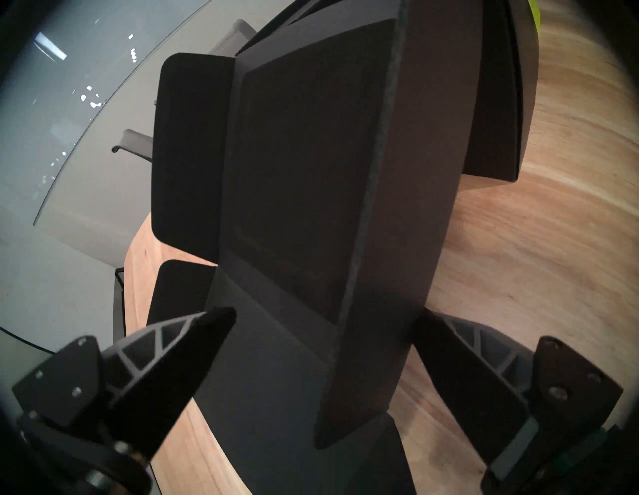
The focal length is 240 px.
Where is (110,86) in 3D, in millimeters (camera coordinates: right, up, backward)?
(-1711, 1310, -1572)

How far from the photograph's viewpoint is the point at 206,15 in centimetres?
173.0

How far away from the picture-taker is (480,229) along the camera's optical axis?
0.555ft

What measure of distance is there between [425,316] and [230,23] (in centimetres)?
285.8

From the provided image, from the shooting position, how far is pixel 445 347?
0.274ft

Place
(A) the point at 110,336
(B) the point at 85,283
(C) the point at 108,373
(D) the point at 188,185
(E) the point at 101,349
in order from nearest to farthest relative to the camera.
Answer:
1. (C) the point at 108,373
2. (D) the point at 188,185
3. (E) the point at 101,349
4. (A) the point at 110,336
5. (B) the point at 85,283

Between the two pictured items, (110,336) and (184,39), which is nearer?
(110,336)

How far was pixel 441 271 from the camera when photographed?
17.2 cm

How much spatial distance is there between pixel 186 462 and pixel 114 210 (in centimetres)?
256.2

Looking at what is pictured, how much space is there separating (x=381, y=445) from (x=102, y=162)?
8.729 ft

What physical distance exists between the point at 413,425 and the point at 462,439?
31 millimetres

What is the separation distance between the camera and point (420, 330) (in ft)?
0.350

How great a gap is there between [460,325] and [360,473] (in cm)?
12.9

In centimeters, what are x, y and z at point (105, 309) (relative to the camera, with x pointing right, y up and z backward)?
(-159.6, -48.6, -158.4)

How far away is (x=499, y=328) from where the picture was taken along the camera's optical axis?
13.6 centimetres

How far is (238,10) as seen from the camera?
184.3 centimetres

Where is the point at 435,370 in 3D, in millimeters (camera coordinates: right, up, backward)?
(45, -48, -87)

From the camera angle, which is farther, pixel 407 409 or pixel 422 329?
pixel 407 409

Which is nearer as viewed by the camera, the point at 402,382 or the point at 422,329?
the point at 422,329

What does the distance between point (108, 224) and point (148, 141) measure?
1145 mm

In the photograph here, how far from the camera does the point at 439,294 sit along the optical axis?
0.166 meters

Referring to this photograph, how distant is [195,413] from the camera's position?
0.237 metres

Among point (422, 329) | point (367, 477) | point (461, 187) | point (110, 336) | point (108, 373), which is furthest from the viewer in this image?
point (110, 336)
